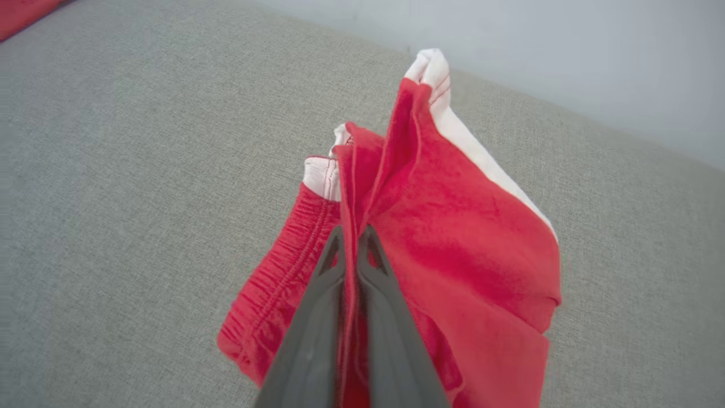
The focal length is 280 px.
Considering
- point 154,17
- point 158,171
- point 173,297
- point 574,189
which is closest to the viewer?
point 173,297

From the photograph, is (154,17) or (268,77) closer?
(268,77)

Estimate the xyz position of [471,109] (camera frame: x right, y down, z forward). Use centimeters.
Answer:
(9.8, -10.4, 24.5)

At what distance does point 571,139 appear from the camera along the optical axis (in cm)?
24.3

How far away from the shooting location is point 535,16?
0.314 metres

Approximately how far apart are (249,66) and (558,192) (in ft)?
0.923

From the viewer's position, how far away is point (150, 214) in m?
0.185

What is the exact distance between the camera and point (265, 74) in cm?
23.9

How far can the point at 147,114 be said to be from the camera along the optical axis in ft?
0.703

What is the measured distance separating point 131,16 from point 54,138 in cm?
15.9

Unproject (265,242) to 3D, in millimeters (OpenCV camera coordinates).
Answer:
(-63, 11, 182)

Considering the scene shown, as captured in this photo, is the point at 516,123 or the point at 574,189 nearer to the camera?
the point at 574,189

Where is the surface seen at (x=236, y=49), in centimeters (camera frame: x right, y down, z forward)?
(-11.6, -16.4, 25.2)

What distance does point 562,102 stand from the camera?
38.5 cm

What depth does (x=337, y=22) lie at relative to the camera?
1.351 ft

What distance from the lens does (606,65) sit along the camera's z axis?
1.071ft

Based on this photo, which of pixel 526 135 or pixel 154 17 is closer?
pixel 526 135

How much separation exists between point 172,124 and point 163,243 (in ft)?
0.320

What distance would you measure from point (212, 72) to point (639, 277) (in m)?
0.376

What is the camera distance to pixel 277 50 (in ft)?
0.841

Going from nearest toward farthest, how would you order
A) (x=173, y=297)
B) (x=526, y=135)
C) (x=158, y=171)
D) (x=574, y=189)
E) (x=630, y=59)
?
(x=173, y=297), (x=158, y=171), (x=574, y=189), (x=526, y=135), (x=630, y=59)

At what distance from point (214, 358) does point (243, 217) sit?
0.292ft

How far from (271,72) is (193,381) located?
0.242 meters
